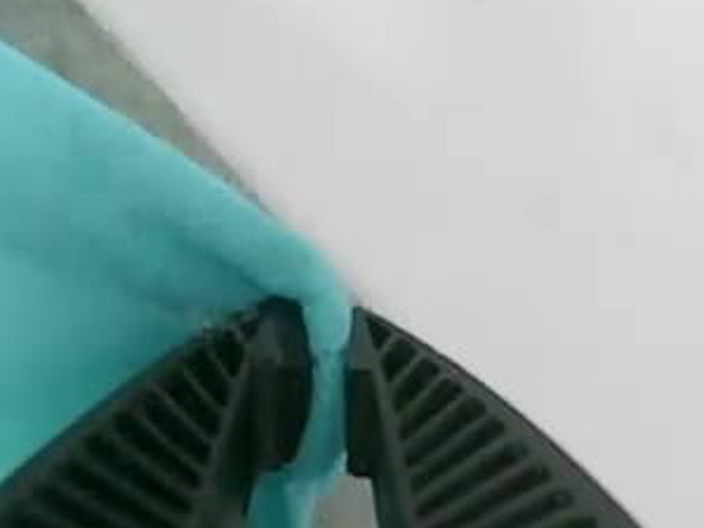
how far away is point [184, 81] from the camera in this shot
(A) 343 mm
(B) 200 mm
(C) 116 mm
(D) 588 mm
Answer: A
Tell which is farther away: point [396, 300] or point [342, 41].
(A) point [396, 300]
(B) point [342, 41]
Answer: A
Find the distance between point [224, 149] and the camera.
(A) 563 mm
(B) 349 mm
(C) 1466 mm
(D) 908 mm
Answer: B
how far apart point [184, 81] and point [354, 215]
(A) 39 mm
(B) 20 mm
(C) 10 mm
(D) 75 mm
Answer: D
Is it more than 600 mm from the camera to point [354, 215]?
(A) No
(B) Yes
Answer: A
